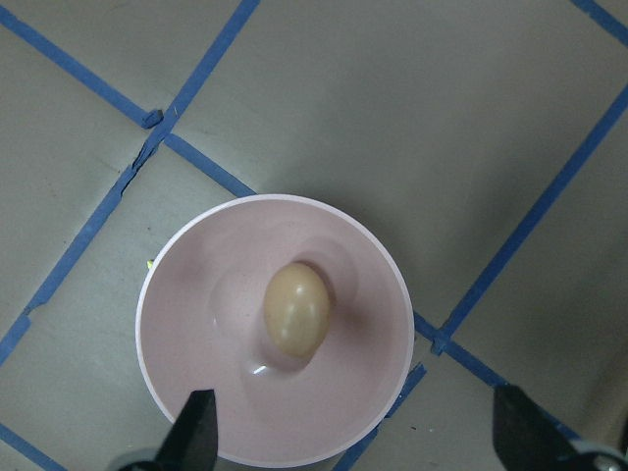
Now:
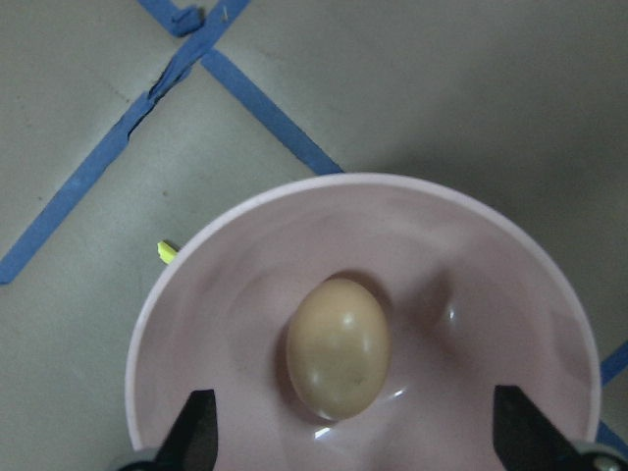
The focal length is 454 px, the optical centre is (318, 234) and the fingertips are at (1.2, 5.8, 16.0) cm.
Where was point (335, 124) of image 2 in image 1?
[254, 170]
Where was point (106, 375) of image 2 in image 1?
[118, 360]
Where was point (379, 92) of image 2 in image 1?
[279, 147]
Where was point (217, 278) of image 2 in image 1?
[189, 273]
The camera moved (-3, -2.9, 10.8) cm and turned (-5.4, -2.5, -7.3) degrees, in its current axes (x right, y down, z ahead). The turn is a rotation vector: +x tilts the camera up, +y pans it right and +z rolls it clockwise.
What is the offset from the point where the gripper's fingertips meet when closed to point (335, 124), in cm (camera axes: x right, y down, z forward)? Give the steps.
Match in image 1: (254, 170)
Lens distortion: small
With the camera's turn undone = (254, 170) rotated by (5.4, 2.5, 7.3) degrees = (285, 120)
Disparity in x = 285 − 335 = -50 px
Pixels from centre = 285 − 318 = -33 px
Depth = (focal length × move right − pixels from centre × move ahead) ÷ disparity = (454 × (-3) − (-33) × 10.8) ÷ (-50) = (-1362 − (-356.4)) ÷ (-50) = -1005.6 ÷ (-50) = 20.1 cm
Right of the camera = (x − centre x) × depth ÷ focal length = (335 − 318) × 20.1 ÷ 454 = 0.8 cm
Down from the camera = (y − centre y) × depth ÷ focal length = (124 − 234) × 20.1 ÷ 454 = -4.9 cm
Offset = (right, down, depth) − fingertips = (0.8, -4.9, 20.1) − (1.2, 5.8, 16.0) = (-0.4, -10.7, 4.1) cm
Between the fingers? no
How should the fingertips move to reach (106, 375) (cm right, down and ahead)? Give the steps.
Match in image 1: (118, 360)
Lens distortion: small
With the camera's turn undone = (118, 360) rotated by (5.4, 2.5, 7.3) degrees = (134, 289)
Disparity in y = 289 − 375 = -86 px
Pixels from centre = 289 − 234 = 55 px
Depth = (focal length × move down − pixels from centre × move ahead) ÷ disparity = (454 × (-2.9) − 55 × 10.8) ÷ (-86) = (-1316.6 − 594) ÷ (-86) = -1910.6 ÷ (-86) = 22.2 cm
Right of the camera = (x − centre x) × depth ÷ focal length = (106 − 318) × 22.2 ÷ 454 = -10.4 cm
Down from the camera = (y − centre y) × depth ÷ focal length = (375 − 234) × 22.2 ÷ 454 = 6.9 cm
Offset = (right, down, depth) − fingertips = (-10.4, 6.9, 22.2) − (1.2, 5.8, 16.0) = (-11.6, 1.1, 6.2) cm
Between the fingers? no
